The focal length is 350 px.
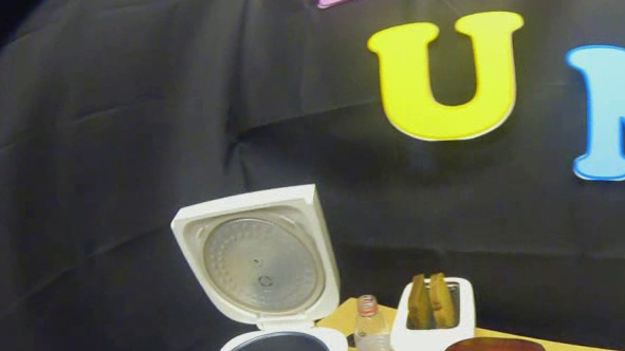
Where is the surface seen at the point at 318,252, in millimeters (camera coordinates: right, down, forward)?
(7, 121, 473)

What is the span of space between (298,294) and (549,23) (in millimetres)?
723

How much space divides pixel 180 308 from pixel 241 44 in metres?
1.004

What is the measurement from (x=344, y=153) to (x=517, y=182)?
42.0 centimetres

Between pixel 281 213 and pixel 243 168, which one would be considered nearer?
pixel 281 213

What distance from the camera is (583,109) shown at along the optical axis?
0.476 metres

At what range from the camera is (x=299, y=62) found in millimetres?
912

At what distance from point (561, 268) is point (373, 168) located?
49.1 cm

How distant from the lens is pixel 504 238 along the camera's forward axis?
601 mm

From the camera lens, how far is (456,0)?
614 mm

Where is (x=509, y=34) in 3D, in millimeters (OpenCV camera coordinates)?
(341, -345, 546)

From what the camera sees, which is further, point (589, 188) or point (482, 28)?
point (482, 28)

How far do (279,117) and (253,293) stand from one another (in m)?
0.604

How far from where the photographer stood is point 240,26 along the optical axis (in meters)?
1.074

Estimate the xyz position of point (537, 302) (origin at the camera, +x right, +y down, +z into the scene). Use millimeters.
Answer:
(467, 299, 554)

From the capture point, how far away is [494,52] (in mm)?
571

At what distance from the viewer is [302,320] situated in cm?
51.0

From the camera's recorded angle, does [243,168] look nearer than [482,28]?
No

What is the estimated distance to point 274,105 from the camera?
992 mm

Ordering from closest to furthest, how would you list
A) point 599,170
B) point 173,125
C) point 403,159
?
point 599,170
point 403,159
point 173,125

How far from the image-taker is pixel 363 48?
2.542 ft

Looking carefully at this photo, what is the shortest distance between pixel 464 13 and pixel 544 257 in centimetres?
61.9

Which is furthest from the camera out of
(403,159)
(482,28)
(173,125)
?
(173,125)
